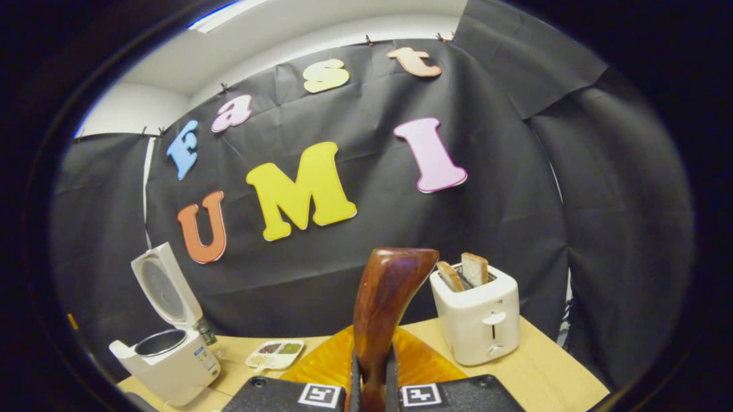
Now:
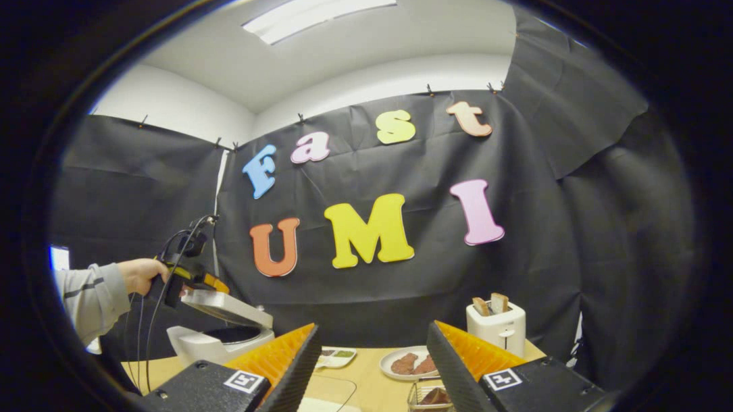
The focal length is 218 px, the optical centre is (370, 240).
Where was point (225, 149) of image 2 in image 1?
[151, 137]
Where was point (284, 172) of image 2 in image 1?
[205, 145]
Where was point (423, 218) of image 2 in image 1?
[363, 166]
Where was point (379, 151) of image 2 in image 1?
[306, 101]
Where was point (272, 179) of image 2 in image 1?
[194, 154]
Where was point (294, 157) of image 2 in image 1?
[214, 126]
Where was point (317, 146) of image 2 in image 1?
[239, 110]
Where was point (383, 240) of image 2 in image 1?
[316, 198]
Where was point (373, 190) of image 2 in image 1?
[300, 143]
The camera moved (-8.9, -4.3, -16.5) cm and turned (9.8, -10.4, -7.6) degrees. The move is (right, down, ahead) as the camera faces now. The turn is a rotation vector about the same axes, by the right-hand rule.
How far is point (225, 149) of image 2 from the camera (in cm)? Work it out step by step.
Same point in image 1: (151, 137)
Lens distortion: too large to triangulate
Depth ≈ 121.0 cm
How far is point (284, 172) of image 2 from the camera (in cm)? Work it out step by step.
Same point in image 1: (205, 145)
Lens distortion: too large to triangulate
Depth ≈ 108.5 cm
